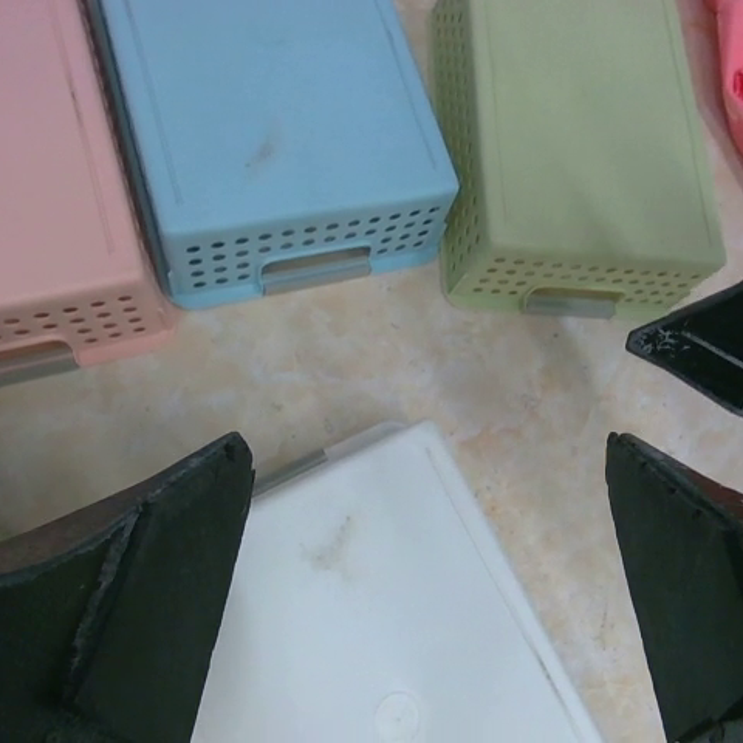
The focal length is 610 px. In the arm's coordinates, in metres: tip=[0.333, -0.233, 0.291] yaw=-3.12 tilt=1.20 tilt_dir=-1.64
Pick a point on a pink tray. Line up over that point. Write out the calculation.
Pink tray: at (37, 274)
Where the gripper would land: (350, 517)
Gap right in the picture ≈ -0.175 m
Gap up in the picture ≈ 0.122 m
Picture right, in the arm's axes = (cos(yaw), sin(yaw)) = (cos(-3.12), sin(-3.12)) = (-1.000, -0.022)
Picture up, in the arm's axes = (-sin(yaw), cos(yaw)) = (0.022, -1.000)
Move = gap right · picture right + gap up · picture up = -0.175 · (-1.000, -0.022) + 0.122 · (0.022, -1.000) = (0.178, -0.118) m
New position = tip + move = (0.333, -0.233) + (0.178, -0.118) = (0.511, -0.351) m
Distance to move = √(0.178² + (-0.118)²) = 0.214 m
Already lined up (within 0.02 m)? 0.214 ≥ 0.02, so no
